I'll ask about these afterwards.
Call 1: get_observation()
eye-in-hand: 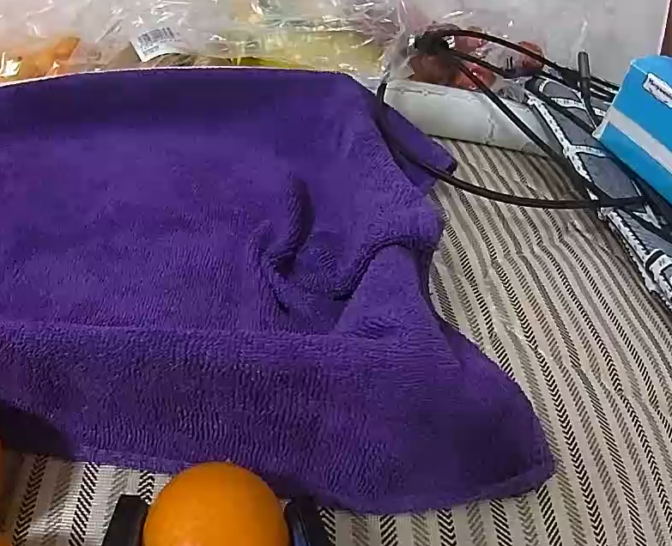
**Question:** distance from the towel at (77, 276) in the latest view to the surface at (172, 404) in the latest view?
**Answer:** 0.084 m

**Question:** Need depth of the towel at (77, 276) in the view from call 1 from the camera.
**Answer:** 0.172 m

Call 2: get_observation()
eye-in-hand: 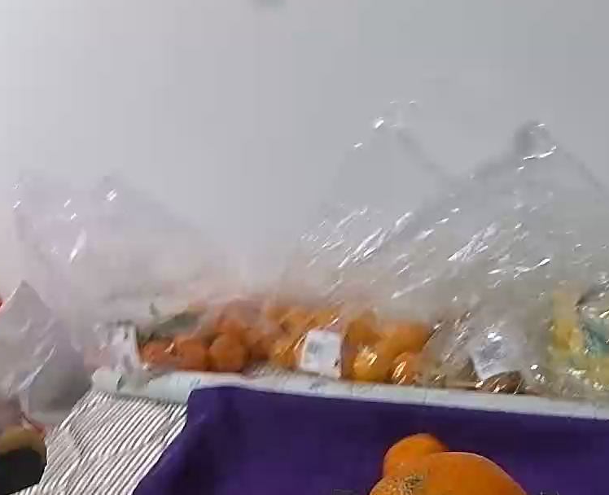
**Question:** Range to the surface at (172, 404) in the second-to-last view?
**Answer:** 0.115 m

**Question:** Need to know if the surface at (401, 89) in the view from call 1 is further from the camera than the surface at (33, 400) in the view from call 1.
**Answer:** yes

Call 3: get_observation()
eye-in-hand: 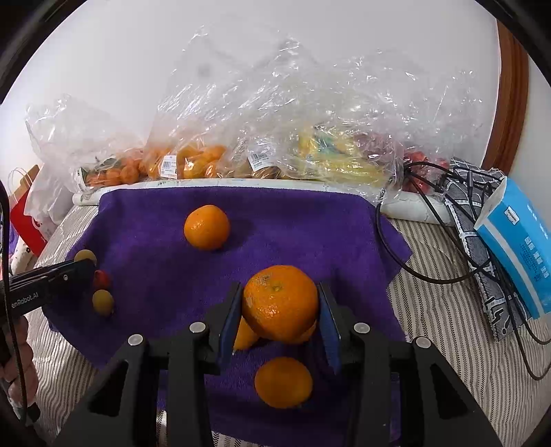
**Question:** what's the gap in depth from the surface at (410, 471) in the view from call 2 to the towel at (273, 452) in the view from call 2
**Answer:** 0.261 m

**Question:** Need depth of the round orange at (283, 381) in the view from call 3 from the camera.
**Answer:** 0.097 m

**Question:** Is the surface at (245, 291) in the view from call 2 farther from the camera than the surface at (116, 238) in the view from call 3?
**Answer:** yes

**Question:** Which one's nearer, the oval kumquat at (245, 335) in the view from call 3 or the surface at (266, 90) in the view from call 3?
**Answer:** the oval kumquat at (245, 335) in the view from call 3

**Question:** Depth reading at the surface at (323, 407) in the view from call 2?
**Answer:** 0.361 m

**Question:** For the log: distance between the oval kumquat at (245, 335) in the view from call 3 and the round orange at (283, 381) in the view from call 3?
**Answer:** 0.040 m

